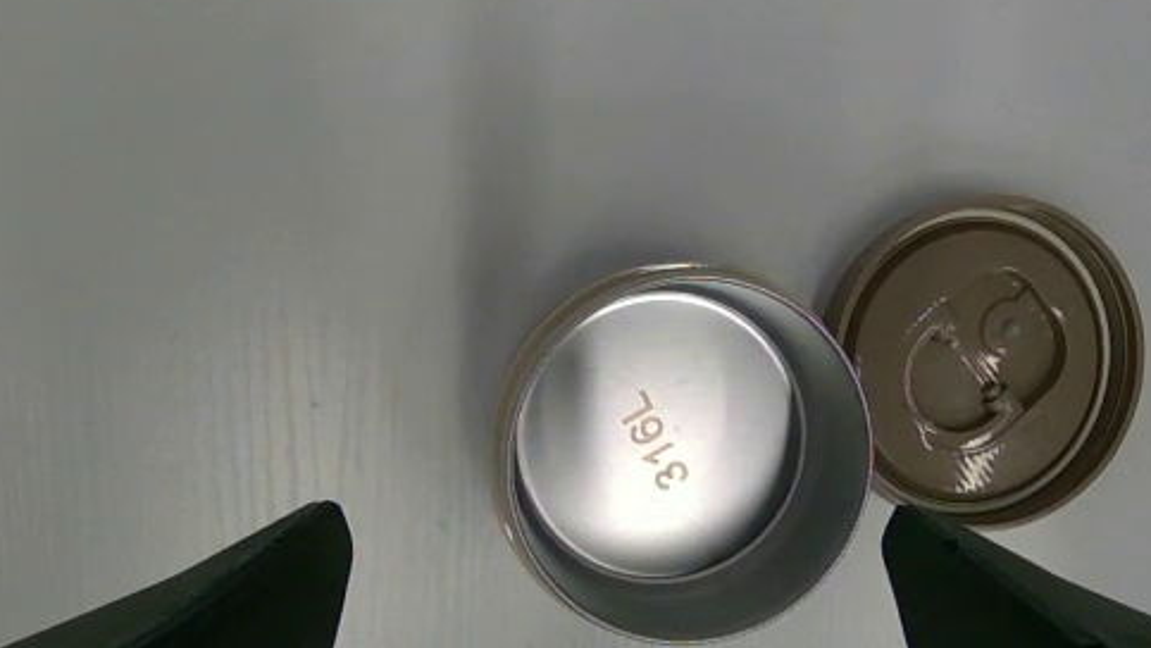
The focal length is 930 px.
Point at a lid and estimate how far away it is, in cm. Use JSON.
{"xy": [982, 320], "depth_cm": 32.7}
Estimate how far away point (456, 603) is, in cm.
31.5
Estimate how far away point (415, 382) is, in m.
0.30
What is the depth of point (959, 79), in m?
0.32
